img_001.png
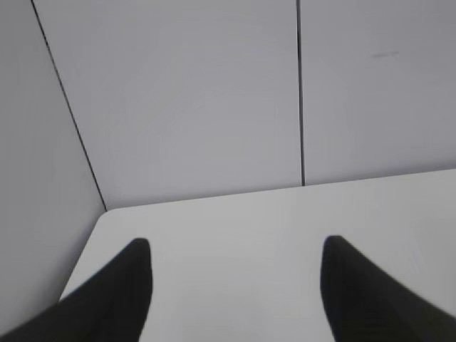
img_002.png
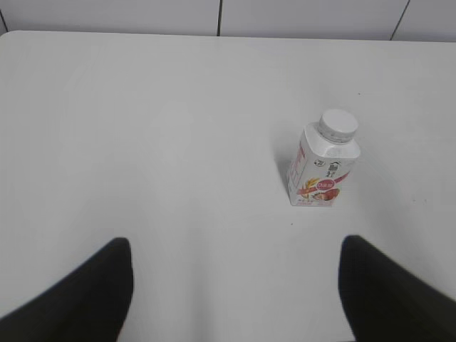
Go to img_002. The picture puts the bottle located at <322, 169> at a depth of 14.2in.
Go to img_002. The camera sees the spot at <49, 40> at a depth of 24.9in.
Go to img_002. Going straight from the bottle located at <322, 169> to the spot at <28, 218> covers 12.6in.
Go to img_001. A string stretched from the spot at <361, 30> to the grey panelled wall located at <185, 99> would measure 11.2in.
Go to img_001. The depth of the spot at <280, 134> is 23.7in.
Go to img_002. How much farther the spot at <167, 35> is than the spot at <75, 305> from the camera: 23.4in.
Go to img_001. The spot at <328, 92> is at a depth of 22.2in.
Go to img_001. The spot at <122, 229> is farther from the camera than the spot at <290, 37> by 3.7in.
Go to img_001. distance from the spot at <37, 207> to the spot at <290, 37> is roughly 17.2in
